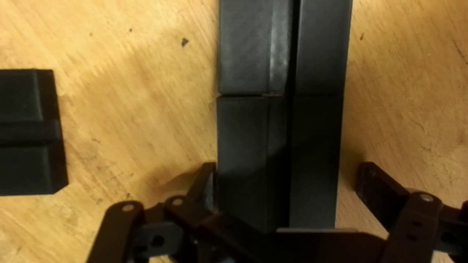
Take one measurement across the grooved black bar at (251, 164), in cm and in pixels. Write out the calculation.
True size ≈ 3.8 cm
Opposite edges: (218, 165), (287, 164)
Size in the image = √((287 − 218)² + (165 − 164)²) = 69 px
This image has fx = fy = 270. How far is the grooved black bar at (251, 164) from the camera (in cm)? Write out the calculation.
Depth = focal length × true size ÷ size in the image = 270 × 3.8 ÷ 69 = 14.9 cm
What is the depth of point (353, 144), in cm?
15.6
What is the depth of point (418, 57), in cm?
14.9
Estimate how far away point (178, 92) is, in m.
0.146
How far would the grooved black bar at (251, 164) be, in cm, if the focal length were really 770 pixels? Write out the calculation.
Depth = focal length × true size ÷ size in the image = 770 × 3.8 ÷ 69 = 42.4 cm
